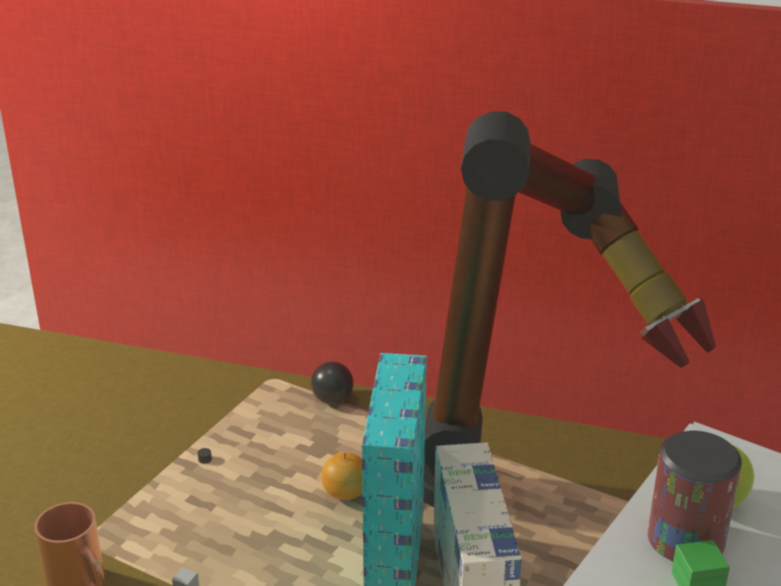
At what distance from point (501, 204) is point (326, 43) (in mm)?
552

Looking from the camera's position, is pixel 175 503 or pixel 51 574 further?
pixel 175 503

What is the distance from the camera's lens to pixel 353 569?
151.2cm

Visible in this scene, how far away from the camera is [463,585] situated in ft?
4.349

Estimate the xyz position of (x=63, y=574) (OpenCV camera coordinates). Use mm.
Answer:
(-400, 345, 1430)

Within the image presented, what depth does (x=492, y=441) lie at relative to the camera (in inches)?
68.54

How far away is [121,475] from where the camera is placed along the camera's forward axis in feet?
5.483

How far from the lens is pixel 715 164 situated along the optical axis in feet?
5.649

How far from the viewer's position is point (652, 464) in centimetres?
169.6

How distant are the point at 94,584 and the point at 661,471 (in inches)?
29.32

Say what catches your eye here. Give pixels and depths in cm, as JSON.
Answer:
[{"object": "cube", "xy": [699, 565], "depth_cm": 105.8}, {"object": "ball", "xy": [332, 382], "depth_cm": 177.7}]

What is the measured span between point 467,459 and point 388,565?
0.560 feet

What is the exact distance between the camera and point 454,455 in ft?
4.825

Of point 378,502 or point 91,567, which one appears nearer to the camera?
point 378,502

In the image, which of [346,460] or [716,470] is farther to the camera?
[346,460]

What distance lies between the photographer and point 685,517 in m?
1.077

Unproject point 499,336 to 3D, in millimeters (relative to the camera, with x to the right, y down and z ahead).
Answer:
(185, 74, 1979)

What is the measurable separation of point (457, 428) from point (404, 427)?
0.240m
